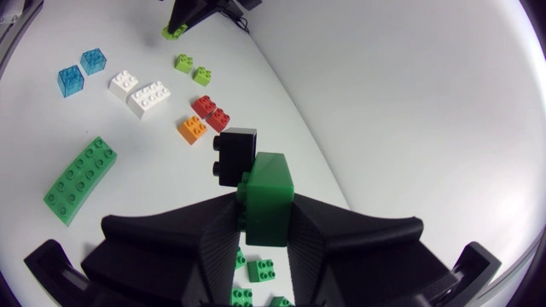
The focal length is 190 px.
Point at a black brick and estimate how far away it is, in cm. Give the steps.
Position in the image: (234, 157)
Endpoints: (219, 157), (254, 157)
Span in pixels = 254 − 219 = 35 px
Physical span ≈ 2.0 cm
Depth = focal length × physical span ÷ span in pixels = 190 × 2.0 ÷ 35 = 10.9 cm
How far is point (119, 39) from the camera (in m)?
0.237
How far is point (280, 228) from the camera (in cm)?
7.8
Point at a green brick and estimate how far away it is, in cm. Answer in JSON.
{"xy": [266, 181], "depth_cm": 8.2}
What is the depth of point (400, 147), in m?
0.571
